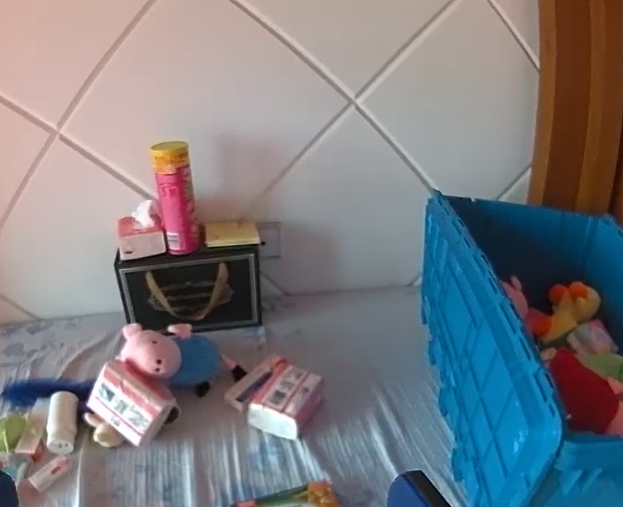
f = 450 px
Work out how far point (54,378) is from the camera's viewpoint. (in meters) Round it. Around 0.75 m.
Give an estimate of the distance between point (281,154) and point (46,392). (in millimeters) Somewhere around 655 mm.
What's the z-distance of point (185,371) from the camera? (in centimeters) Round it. About 71 cm.
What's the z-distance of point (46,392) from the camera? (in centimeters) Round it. Roughly 68 cm.
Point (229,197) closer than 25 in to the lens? Nope
